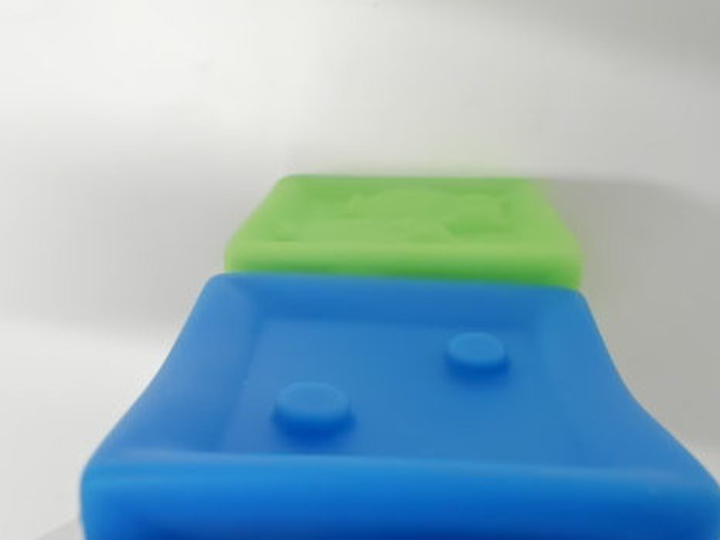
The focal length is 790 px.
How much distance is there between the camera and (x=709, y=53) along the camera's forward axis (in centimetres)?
15.8

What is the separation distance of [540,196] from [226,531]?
0.108m

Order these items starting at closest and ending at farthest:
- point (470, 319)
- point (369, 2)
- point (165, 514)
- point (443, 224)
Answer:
point (165, 514) < point (470, 319) < point (443, 224) < point (369, 2)

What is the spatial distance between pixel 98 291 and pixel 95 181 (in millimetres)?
25

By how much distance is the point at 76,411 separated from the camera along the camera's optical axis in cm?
19.1

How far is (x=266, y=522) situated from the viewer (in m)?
0.071

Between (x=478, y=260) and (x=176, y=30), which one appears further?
(x=176, y=30)

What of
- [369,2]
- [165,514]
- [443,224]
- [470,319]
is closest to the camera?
[165,514]

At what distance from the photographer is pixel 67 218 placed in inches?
7.00

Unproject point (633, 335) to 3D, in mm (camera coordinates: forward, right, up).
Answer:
(176, 62, -15)

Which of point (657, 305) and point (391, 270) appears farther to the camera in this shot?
point (657, 305)

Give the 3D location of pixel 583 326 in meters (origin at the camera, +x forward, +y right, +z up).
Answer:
(0.101, 0.029, -0.007)

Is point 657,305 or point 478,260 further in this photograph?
point 657,305

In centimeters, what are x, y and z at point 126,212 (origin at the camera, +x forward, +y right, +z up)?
(17.6, -5.1, 1.3)

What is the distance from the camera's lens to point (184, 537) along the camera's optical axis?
0.236 ft

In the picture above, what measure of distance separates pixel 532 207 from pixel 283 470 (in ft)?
0.290

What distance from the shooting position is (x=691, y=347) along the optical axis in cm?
17.6

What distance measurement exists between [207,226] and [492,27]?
7.4cm

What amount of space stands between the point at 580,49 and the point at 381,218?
0.196ft

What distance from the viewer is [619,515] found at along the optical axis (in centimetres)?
7.1

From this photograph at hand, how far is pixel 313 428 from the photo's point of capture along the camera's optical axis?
0.252 feet

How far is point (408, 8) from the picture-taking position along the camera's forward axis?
0.160 meters

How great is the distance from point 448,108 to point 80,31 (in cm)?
7.7
